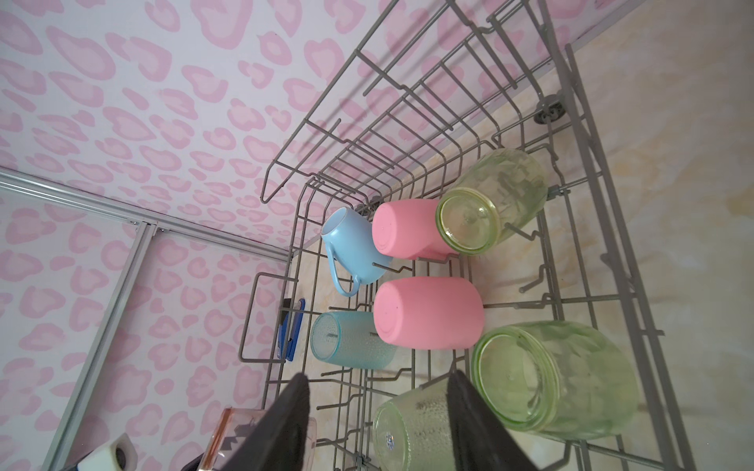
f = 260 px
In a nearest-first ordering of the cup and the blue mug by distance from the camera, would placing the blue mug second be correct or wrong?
correct
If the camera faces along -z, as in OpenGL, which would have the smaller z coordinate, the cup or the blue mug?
the blue mug
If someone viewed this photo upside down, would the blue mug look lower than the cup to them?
yes
